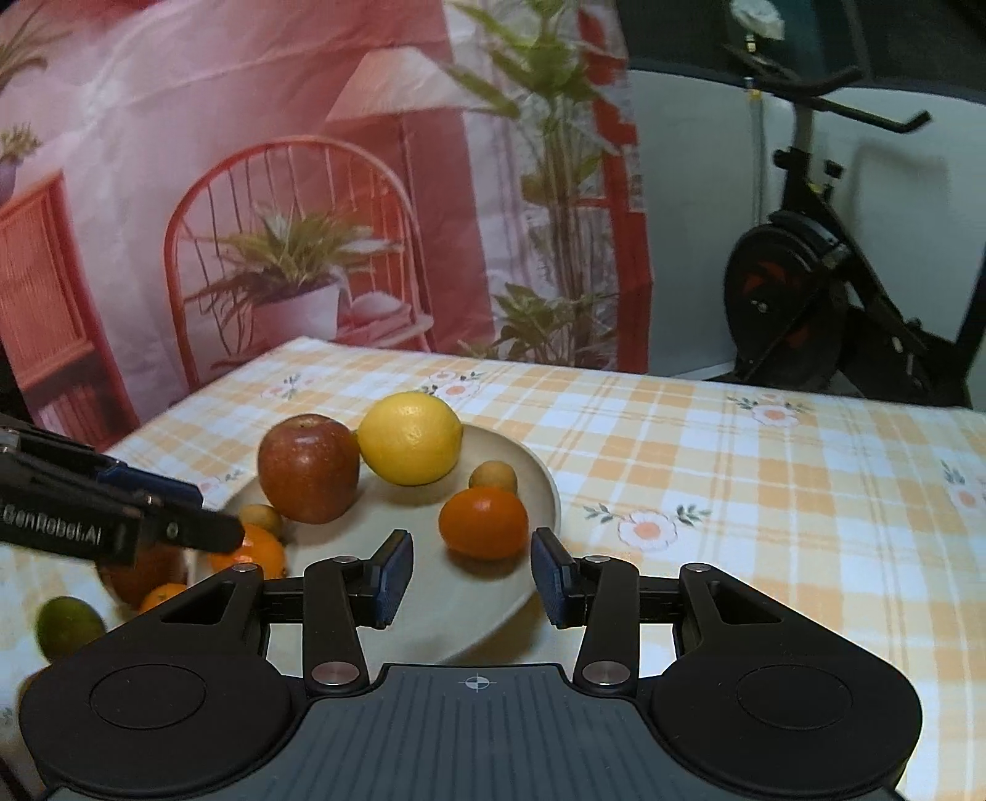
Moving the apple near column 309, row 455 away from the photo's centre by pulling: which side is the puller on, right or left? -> Left.
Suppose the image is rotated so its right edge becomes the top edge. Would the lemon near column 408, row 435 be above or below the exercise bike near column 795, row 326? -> Below.
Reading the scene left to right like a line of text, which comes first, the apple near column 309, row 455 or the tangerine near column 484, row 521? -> The apple.
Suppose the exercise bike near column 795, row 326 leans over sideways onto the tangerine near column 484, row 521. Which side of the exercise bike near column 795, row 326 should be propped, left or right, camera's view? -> Left.
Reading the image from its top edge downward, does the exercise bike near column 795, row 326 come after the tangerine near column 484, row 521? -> No.
